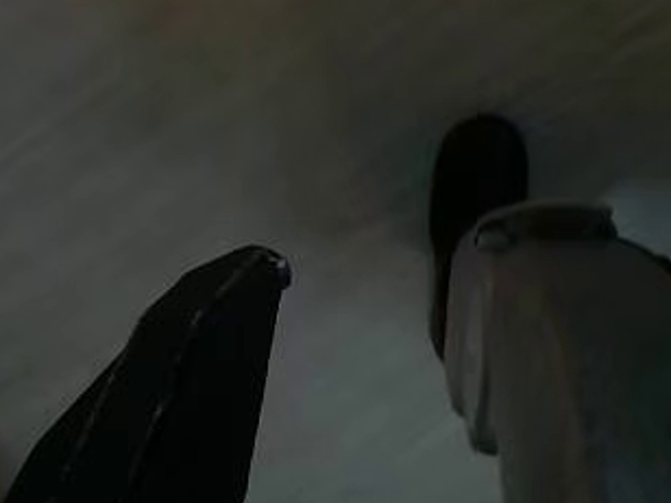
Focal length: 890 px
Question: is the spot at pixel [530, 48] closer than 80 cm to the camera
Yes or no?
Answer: Yes.

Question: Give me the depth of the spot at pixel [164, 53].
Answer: Roughly 63.7 cm from the viewpoint.

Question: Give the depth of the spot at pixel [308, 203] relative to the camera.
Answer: About 65.5 cm from the camera.

